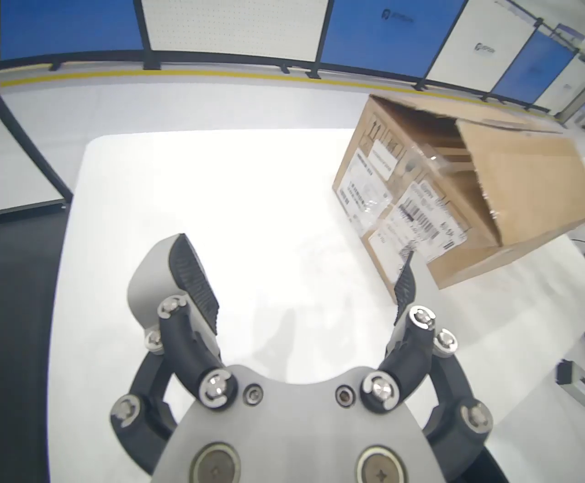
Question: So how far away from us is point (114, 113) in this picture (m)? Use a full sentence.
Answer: Point (114, 113) sits 1.301 m from the camera.

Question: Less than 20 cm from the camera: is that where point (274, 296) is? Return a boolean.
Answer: false

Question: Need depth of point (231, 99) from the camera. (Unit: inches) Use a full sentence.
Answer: Looking through the camera, point (231, 99) is about 64.7 in away.

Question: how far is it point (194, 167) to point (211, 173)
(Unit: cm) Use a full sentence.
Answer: The 3D distance between point (194, 167) and point (211, 173) comes to 3.1 cm.

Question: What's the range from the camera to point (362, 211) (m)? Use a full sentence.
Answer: Seen from the camera, point (362, 211) lies at a depth of 0.335 m.

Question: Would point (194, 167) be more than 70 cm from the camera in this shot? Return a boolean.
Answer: false

